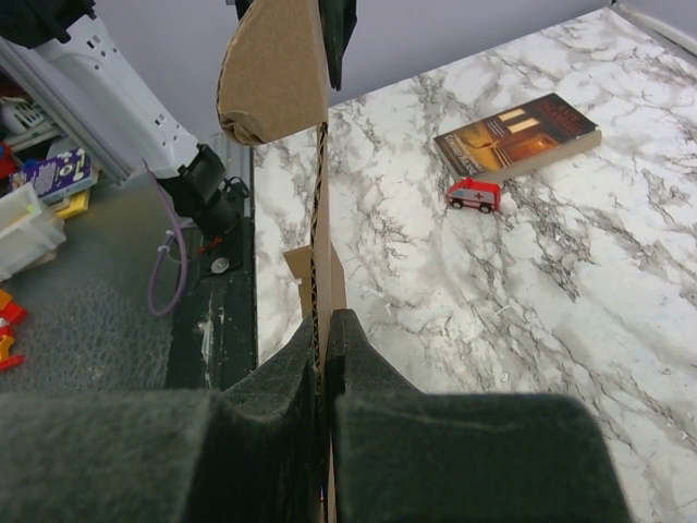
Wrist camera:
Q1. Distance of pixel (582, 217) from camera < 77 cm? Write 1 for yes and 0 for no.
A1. 1

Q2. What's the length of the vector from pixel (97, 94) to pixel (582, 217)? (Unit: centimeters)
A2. 59.6 cm.

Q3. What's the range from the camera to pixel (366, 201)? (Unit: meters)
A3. 0.654 m.

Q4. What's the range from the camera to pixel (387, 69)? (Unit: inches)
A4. 33.1 in.

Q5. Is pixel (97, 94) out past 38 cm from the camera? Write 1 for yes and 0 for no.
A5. 1

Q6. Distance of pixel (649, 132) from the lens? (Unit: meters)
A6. 0.574 m.

